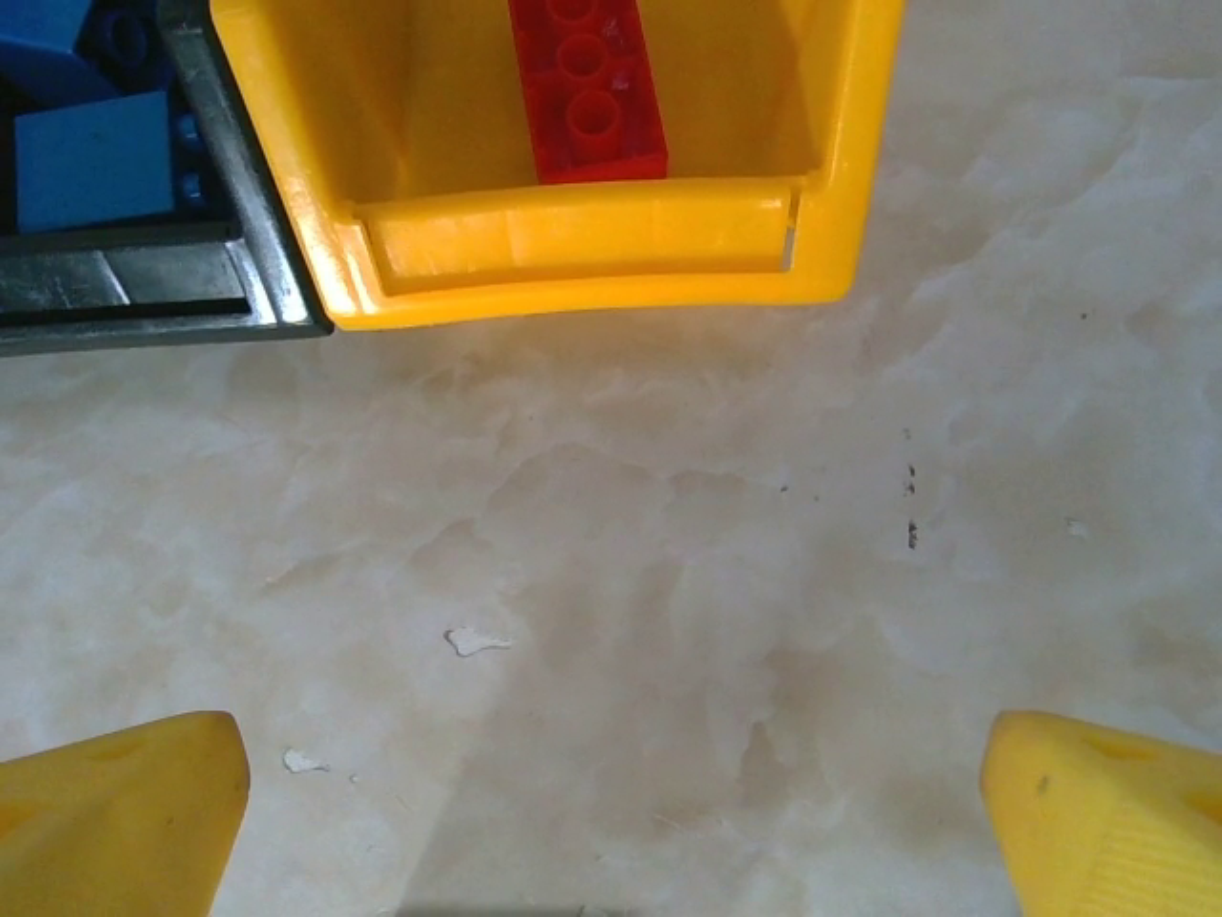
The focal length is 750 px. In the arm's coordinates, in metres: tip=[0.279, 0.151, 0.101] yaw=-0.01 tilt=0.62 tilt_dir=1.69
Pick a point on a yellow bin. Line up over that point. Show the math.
Yellow bin: pixel (388, 113)
Where the gripper would land: (647, 670)
Offset right in the image ≈ -0.063 m
Offset up in the image ≈ 0.141 m
Image right, in the arm's axes = (cos(yaw), sin(yaw)) = (cos(-0.01), sin(-0.01)) = (1.000, -0.010)
Image up, in the arm's axes = (-sin(yaw), cos(yaw)) = (0.010, 1.000)
Move = offset right × image right + offset up × image up = -0.063 × (1.000, -0.010) + 0.141 × (0.010, 1.000) = (-0.062, 0.142) m
Target = tip + move = (0.279, 0.151) + (-0.062, 0.142) = (0.217, 0.293) m
Length of the move = √((-0.062)² + 0.142²) = 0.155 m
Already lined up (within 0.02 m)? 0.155 ≥ 0.02, so no
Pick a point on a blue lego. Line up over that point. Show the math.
Blue lego: pixel (69, 52)
Where the gripper would land: (647, 670)
Offset right in the image ≈ -0.138 m
Offset up in the image ≈ 0.152 m
Image right, in the arm's axes = (cos(yaw), sin(yaw)) = (cos(-0.01), sin(-0.01)) = (1.000, -0.010)
Image up, in the arm's axes = (-sin(yaw), cos(yaw)) = (0.010, 1.000)
Move = offset right × image right + offset up × image up = -0.138 × (1.000, -0.010) + 0.152 × (0.010, 1.000) = (-0.136, 0.153) m
Target = tip + move = (0.279, 0.151) + (-0.136, 0.153) = (0.143, 0.304) m
Length of the move = √((-0.136)² + 0.153²) = 0.205 m
Already lined up (within 0.02 m)? 0.205 ≥ 0.02, so no
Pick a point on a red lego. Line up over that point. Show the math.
Red lego: pixel (583, 62)
Where the gripper would land: (647, 670)
Offset right in the image ≈ -0.013 m
Offset up in the image ≈ 0.151 m
Image right, in the arm's axes = (cos(yaw), sin(yaw)) = (cos(-0.01), sin(-0.01)) = (1.000, -0.010)
Image up, in the arm's axes = (-sin(yaw), cos(yaw)) = (0.010, 1.000)
Move = offset right × image right + offset up × image up = -0.013 × (1.000, -0.010) + 0.151 × (0.010, 1.000) = (-0.011, 0.151) m
Target = tip + move = (0.279, 0.151) + (-0.011, 0.151) = (0.268, 0.302) m
Length of the move = √((-0.011)² + 0.151²) = 0.151 m
Already lined up (within 0.02 m)? 0.151 ≥ 0.02, so no
